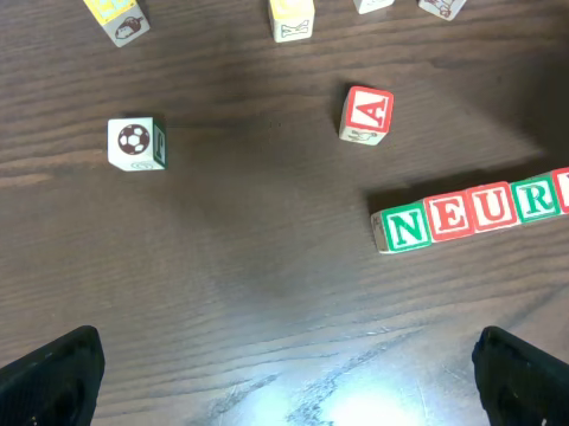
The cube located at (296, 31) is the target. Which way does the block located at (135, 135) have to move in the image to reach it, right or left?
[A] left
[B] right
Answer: [B] right
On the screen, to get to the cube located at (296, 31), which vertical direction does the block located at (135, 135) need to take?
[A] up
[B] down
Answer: [A] up
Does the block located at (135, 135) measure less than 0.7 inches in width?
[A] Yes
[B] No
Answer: [B] No
